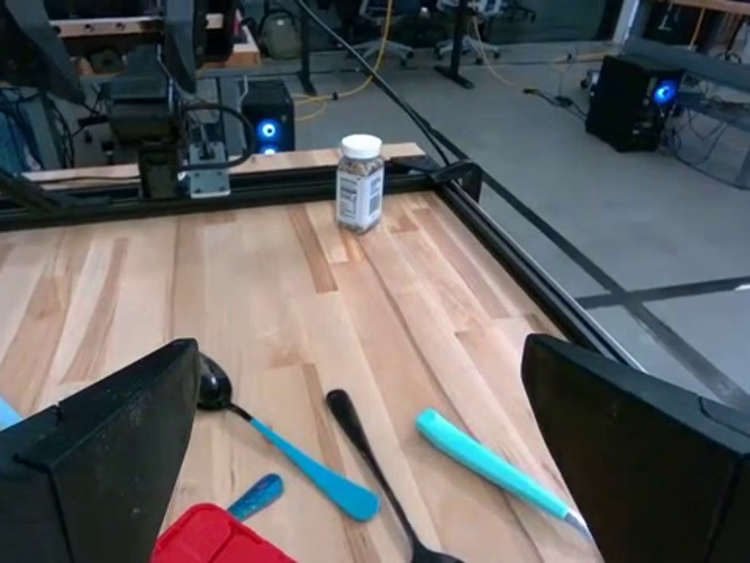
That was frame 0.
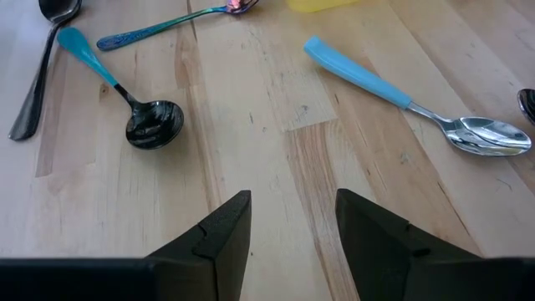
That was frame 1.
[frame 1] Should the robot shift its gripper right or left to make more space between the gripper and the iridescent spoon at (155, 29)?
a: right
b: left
a: right
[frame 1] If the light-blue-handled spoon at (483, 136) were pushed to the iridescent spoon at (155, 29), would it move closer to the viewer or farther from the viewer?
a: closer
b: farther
b: farther
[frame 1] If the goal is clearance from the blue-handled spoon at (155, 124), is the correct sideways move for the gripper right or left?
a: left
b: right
b: right
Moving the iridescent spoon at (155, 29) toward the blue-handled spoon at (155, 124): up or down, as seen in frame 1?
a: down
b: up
a: down
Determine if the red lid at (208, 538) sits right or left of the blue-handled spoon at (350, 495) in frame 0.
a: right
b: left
b: left
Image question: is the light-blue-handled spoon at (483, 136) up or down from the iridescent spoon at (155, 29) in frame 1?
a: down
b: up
a: down
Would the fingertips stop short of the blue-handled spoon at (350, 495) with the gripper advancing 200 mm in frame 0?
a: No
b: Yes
a: No
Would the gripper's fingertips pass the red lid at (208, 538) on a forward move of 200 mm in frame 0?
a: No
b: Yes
b: Yes
